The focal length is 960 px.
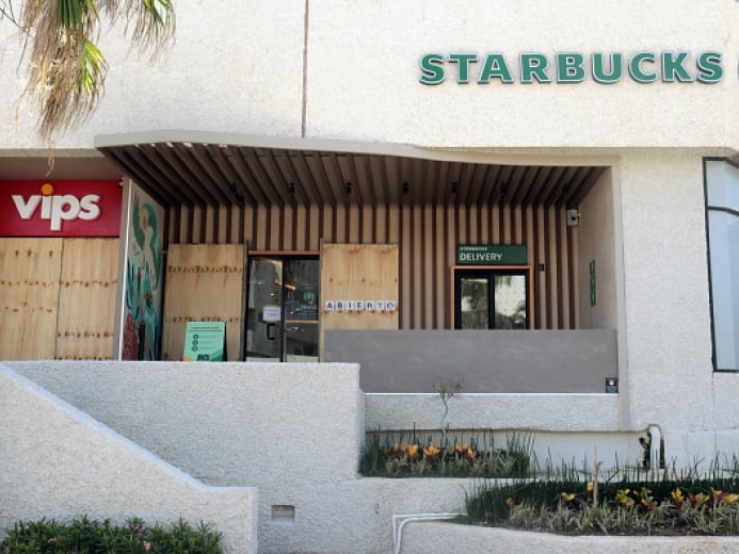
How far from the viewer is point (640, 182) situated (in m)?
12.6

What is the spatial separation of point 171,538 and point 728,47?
964cm

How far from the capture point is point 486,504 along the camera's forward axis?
353 inches

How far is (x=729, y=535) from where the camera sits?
307 inches

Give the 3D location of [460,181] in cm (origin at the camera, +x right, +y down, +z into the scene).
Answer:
(134, -141, 1406)

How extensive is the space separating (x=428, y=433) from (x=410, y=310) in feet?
11.8

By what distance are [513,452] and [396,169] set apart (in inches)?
177

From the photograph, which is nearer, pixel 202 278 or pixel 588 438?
pixel 588 438

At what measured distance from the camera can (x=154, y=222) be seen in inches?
587

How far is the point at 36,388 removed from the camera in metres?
8.51

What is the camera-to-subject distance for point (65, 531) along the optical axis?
7769 millimetres

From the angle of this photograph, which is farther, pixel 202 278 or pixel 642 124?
pixel 202 278

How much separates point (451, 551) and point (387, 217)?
7.74 m

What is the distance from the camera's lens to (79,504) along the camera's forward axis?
817 cm

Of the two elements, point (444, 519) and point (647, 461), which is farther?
point (647, 461)

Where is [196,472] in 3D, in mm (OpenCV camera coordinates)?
(-1782, 2020, 9902)

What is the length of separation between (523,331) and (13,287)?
7786 millimetres

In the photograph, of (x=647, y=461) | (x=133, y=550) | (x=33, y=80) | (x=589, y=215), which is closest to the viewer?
(x=133, y=550)

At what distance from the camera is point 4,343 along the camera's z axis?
1449cm

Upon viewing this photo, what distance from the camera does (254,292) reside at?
1560cm

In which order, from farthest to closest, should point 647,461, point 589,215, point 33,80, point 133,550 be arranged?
1. point 589,215
2. point 647,461
3. point 33,80
4. point 133,550

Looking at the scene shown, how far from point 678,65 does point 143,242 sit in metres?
7.95

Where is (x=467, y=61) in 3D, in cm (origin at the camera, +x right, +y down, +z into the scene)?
(130, -286, 1265)
